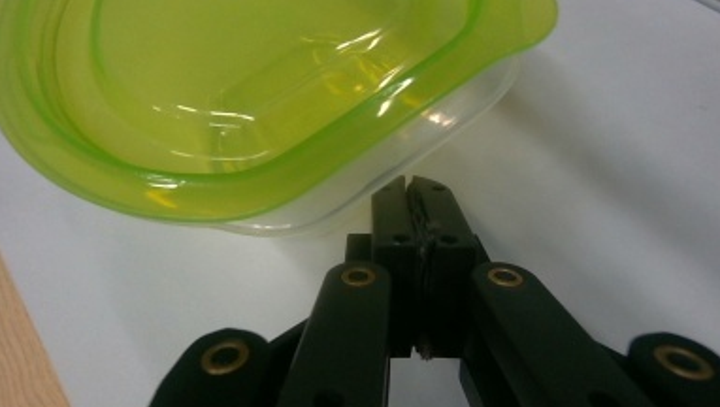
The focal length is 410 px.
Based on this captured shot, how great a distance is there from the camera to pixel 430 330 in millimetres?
79

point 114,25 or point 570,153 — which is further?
point 114,25

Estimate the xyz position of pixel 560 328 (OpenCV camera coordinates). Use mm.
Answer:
(29, 18, 59)

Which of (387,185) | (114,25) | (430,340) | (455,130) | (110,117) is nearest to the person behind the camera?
(430,340)

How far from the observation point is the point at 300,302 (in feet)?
0.375

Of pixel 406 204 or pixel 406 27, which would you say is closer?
pixel 406 204

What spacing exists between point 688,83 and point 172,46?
0.179 metres

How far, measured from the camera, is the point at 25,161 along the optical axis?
0.141 metres

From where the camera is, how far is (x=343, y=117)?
115 mm

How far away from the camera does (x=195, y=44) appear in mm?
155

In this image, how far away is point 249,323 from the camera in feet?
0.378

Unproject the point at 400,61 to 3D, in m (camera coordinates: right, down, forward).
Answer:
(0.013, -0.047, 0.133)

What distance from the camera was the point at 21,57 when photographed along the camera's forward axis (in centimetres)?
16.3

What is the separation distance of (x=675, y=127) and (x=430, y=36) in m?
0.080

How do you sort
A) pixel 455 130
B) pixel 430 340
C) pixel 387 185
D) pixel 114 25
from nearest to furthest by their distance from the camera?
pixel 430 340
pixel 387 185
pixel 455 130
pixel 114 25

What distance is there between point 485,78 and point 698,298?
3.19 inches

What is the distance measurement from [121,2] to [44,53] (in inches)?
1.43

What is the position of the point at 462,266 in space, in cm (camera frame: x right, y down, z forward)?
(1.9, 1.2, 7.6)

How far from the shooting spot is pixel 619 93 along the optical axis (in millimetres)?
127

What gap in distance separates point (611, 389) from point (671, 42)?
133mm

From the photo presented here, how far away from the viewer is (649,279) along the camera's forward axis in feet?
0.346

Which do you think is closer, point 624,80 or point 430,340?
point 430,340

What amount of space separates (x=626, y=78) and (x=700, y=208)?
46 mm
